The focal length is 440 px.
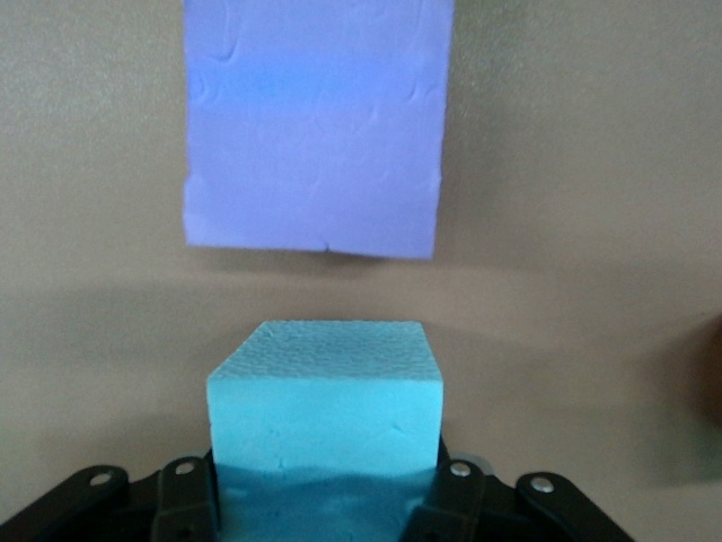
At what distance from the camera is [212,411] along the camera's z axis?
0.105 m

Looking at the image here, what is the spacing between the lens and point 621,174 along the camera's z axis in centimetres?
15.4

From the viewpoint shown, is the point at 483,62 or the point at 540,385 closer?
the point at 483,62

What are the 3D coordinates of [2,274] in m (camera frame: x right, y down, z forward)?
(-0.141, 0.000, 0.169)

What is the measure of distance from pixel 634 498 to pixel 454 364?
9.8 cm

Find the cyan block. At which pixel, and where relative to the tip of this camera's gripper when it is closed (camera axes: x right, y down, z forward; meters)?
(324, 390), offset (0.001, -0.035, -0.061)

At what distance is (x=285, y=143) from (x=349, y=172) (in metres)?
0.016

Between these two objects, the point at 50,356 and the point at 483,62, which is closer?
the point at 483,62

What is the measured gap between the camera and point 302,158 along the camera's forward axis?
0.100 m

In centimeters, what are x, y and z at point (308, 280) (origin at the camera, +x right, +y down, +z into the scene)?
(-2.1, 0.2, 16.5)

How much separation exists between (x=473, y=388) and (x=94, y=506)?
128 millimetres

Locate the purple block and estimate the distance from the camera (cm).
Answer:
(316,124), 9.9 cm

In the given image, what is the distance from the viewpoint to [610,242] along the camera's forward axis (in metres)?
0.159

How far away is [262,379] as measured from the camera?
0.336ft

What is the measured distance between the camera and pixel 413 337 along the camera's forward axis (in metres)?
0.143

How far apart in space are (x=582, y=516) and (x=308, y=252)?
116mm

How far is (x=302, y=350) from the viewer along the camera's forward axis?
126mm

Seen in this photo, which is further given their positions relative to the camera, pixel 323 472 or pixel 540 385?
pixel 540 385

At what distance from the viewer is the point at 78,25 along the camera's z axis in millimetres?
149
